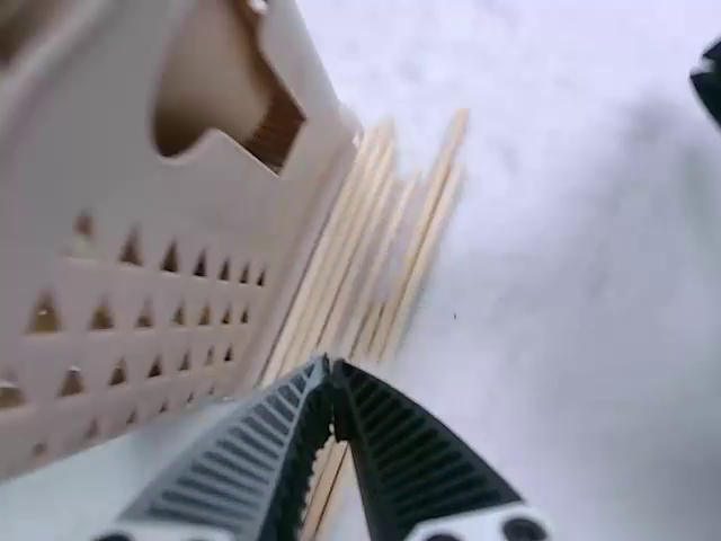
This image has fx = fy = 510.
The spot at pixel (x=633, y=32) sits 21.1 centimeters from the camera.
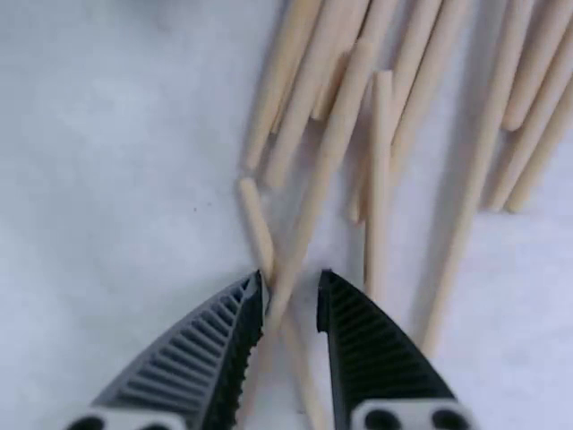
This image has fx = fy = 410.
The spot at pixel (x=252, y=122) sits 10.9 centimeters from the camera.
